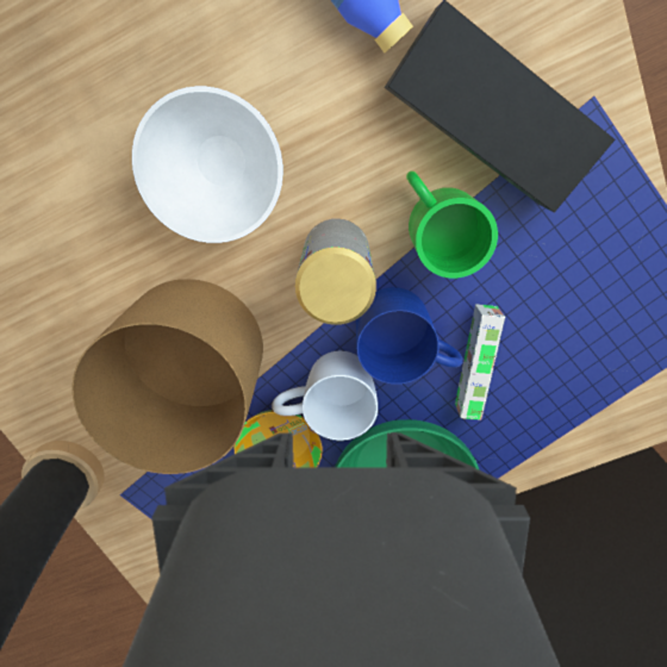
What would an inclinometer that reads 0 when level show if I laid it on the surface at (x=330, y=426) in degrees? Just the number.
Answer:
88
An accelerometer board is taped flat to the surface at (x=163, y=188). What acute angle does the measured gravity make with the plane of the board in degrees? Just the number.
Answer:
29
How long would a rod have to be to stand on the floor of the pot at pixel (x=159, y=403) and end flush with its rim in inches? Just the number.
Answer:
5
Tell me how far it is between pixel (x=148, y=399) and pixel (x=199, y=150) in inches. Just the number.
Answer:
11
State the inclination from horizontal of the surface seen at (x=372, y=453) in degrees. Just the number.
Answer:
0
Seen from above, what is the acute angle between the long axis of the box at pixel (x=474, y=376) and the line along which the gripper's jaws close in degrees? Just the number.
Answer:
84
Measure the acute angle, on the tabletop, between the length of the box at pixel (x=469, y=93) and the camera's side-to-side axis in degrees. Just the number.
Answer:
34
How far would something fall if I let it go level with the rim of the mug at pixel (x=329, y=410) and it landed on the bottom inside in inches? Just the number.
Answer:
2
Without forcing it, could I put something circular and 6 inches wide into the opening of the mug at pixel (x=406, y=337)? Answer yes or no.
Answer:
No
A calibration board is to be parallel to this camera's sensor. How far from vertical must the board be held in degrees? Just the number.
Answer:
67
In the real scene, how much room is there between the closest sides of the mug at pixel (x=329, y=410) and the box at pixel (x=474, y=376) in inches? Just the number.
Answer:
4
